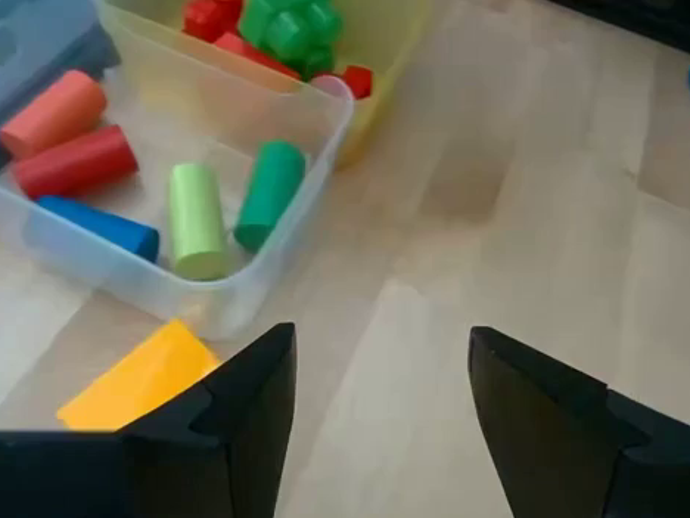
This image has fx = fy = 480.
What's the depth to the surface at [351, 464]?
The camera is 230 mm from the surface at [351, 464].

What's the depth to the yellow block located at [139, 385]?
The camera is 202 mm from the yellow block located at [139, 385].

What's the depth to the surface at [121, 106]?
The camera is 317 mm from the surface at [121, 106].

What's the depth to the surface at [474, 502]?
The camera is 230 mm from the surface at [474, 502].

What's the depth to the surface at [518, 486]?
The camera is 83 mm from the surface at [518, 486].

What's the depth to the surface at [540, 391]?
The camera is 75 mm from the surface at [540, 391].

